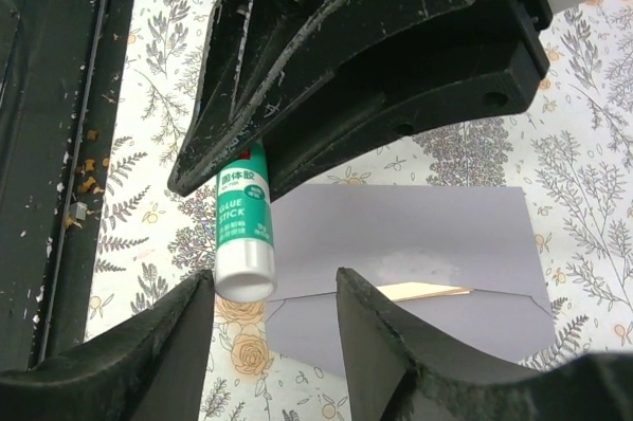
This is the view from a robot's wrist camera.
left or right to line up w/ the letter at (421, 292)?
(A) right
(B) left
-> (A) right
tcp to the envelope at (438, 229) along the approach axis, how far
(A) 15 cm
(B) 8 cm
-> (A) 15 cm
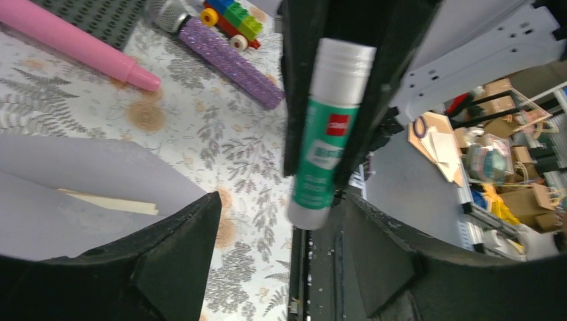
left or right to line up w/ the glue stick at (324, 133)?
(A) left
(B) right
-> (B) right
